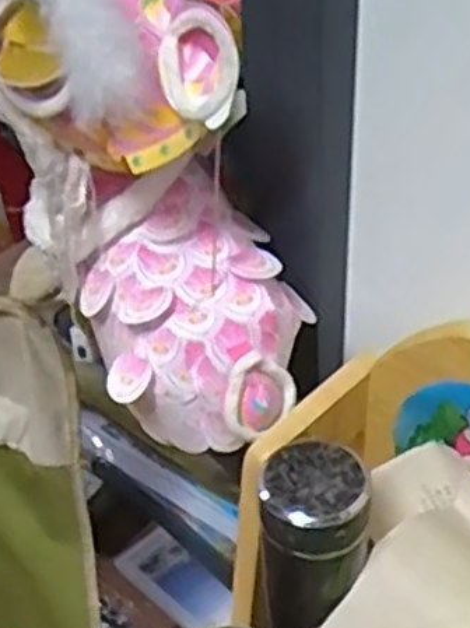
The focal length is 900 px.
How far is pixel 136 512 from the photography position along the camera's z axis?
1.411 m

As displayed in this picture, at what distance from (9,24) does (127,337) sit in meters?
0.180

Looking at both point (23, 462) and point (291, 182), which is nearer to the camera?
point (291, 182)

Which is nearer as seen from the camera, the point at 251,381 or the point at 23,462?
the point at 251,381

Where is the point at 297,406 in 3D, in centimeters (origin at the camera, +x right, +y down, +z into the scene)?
(3.9, 5.7, 55.5)

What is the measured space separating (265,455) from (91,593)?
0.398 meters

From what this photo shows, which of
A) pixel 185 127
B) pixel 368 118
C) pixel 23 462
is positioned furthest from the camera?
pixel 23 462

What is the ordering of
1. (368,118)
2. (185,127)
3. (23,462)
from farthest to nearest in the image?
(23,462), (368,118), (185,127)

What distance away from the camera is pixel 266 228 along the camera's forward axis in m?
0.616

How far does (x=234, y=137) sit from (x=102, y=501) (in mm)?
928

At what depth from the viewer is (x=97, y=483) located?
4.497ft

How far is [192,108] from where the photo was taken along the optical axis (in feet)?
1.588

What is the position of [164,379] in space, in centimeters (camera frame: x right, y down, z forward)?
(-4.1, 3.9, 52.9)

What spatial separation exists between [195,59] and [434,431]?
0.857 feet

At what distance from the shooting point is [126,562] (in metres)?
1.301

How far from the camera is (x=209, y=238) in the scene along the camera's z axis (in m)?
0.559

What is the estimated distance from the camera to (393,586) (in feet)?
1.763

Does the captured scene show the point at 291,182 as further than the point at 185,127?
Yes

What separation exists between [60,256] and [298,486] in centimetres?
20.6

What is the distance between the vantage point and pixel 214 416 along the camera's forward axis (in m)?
0.536

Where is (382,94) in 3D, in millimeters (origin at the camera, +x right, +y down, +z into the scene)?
(85, -124, 535)

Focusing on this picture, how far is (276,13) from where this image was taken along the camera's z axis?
1.668 ft

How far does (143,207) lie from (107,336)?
8.2 centimetres
